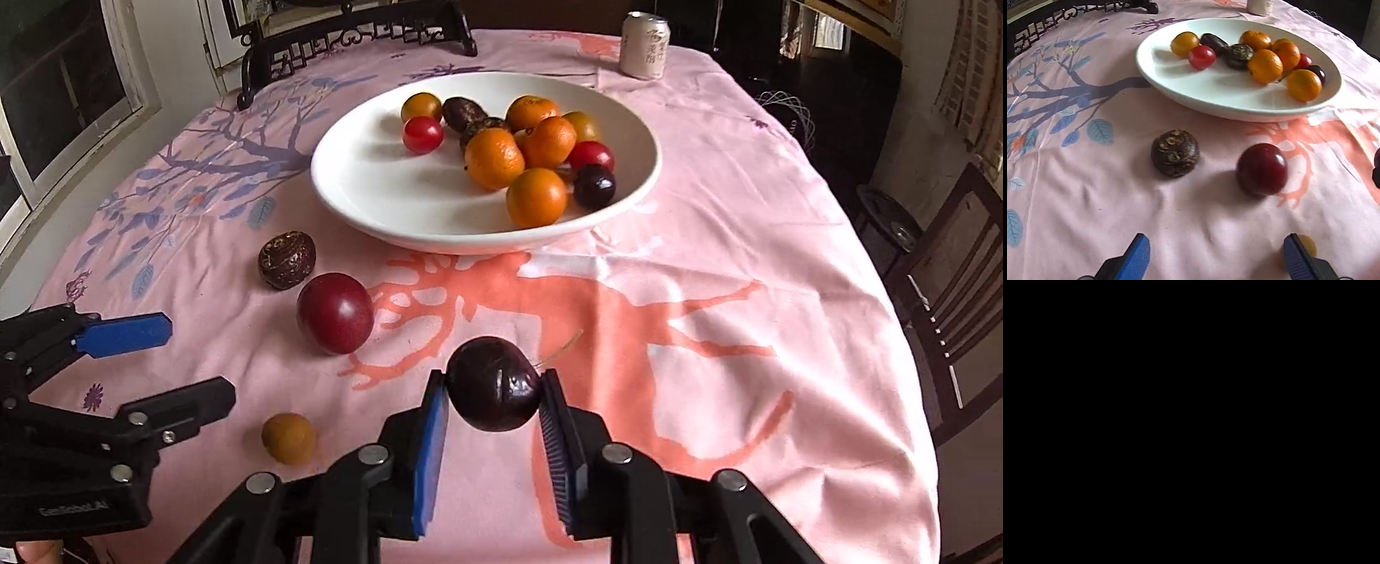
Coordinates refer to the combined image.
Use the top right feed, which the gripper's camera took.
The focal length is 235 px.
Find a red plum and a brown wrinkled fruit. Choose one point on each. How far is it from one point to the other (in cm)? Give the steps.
Red plum: pixel (1262, 170), depth ≈ 16.0 cm
Brown wrinkled fruit: pixel (1174, 152), depth ≈ 17.4 cm
Difference across the image ≈ 6.4 cm
Depth difference = 17.4 - 16.0 = 1.4 cm
Total distance = sqrt(difference across the image^2 + depth difference^2) = sqrt(6.4^2 + 1.4^2) = 6.6 cm
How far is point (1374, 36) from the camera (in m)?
1.115
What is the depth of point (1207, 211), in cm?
16.9
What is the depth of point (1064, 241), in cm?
14.4
